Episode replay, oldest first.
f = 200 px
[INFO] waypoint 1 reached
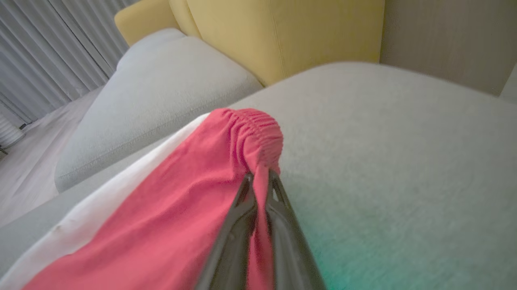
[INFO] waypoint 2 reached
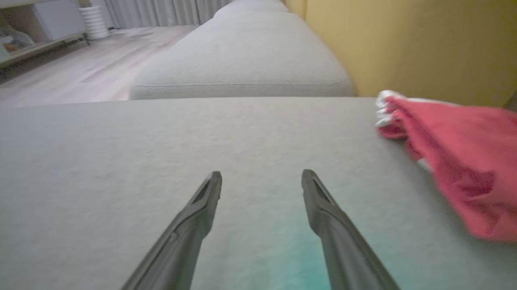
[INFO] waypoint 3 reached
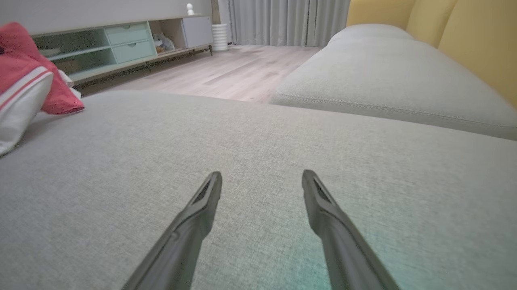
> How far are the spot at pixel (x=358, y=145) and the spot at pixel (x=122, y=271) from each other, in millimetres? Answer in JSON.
{"answer_mm": 222}
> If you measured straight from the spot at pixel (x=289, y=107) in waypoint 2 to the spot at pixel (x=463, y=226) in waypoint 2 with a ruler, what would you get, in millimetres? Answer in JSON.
{"answer_mm": 203}
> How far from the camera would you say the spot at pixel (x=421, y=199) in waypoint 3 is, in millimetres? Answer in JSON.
{"answer_mm": 145}
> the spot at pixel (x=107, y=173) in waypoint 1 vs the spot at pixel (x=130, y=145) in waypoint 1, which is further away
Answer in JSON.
{"answer": "spot at pixel (x=130, y=145) in waypoint 1"}
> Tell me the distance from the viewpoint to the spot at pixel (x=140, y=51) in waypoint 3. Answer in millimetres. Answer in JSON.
{"answer_mm": 1888}
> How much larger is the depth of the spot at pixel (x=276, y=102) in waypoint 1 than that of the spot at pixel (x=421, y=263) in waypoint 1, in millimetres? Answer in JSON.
{"answer_mm": 180}
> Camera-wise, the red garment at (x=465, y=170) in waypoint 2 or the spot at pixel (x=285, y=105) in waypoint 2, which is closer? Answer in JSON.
{"answer": "red garment at (x=465, y=170) in waypoint 2"}
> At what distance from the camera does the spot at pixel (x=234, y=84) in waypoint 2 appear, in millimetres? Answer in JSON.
{"answer_mm": 444}
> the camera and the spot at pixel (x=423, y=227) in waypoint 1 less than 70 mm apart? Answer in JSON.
{"answer": false}
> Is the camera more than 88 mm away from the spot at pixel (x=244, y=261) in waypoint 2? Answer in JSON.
{"answer": true}
